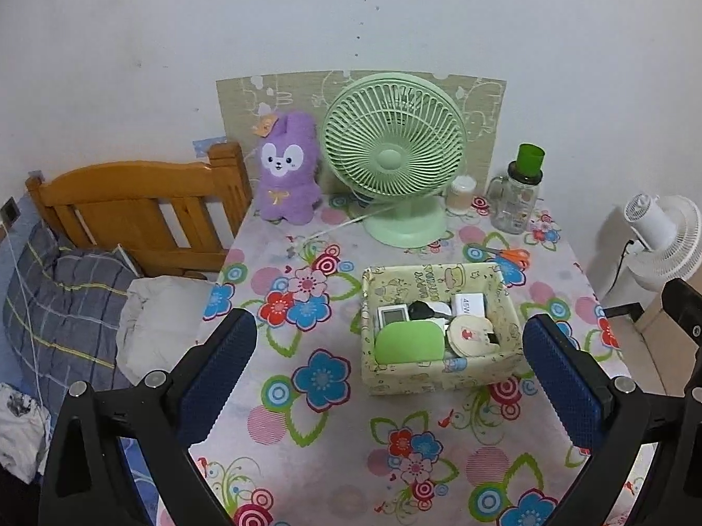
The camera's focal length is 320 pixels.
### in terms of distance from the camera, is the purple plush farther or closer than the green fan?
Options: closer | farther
farther

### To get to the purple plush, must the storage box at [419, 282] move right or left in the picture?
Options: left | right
left

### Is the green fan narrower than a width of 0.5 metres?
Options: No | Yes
Yes

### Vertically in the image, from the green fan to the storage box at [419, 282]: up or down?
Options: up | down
down

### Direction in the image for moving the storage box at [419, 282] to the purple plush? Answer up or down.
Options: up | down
up

